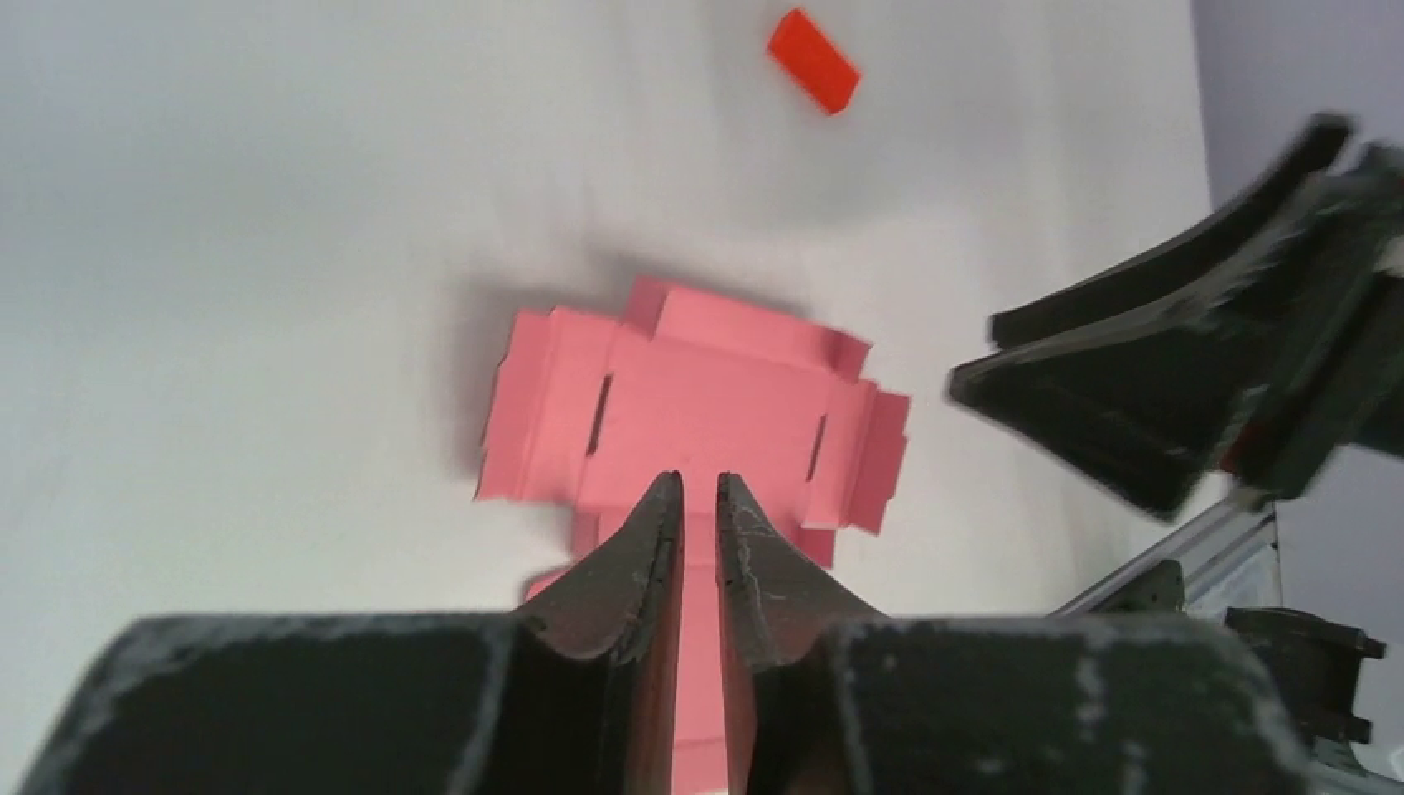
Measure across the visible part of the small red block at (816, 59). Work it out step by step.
True size ≈ 2.8 cm
Edges: (792, 82), (835, 43)
Size in the image = √((835 - 792)² + (82 - 43)²) = 58 px
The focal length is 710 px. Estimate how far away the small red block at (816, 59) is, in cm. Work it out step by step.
Distance = focal length · true size / size in the image = 710 · 2.8 / 58 = 34.3 cm
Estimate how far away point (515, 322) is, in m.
0.26
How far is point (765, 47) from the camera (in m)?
0.35
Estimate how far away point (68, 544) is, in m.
0.21
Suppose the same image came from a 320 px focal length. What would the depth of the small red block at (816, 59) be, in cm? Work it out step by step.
Distance = focal length · true size / size in the image = 320 · 2.8 / 58 = 15.4 cm
